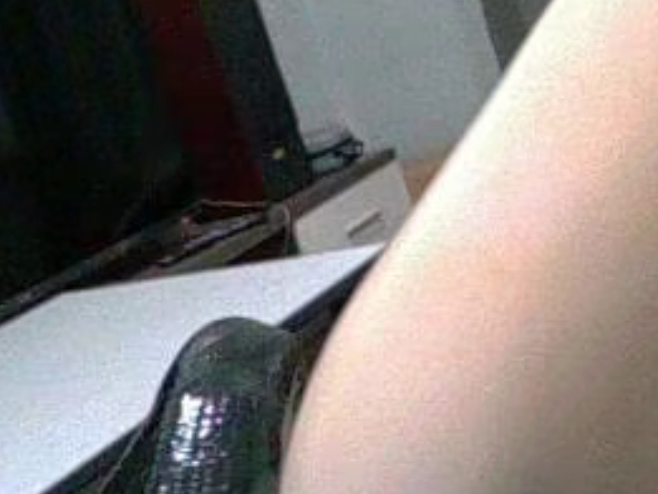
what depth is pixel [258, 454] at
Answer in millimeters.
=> 65 millimeters
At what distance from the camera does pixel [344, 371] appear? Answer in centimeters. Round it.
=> 6 centimeters
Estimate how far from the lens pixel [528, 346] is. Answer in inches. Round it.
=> 2 inches
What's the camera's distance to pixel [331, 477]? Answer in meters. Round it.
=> 0.06 meters
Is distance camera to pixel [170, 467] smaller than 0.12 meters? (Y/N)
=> Y
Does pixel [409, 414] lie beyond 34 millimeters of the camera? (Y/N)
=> Y
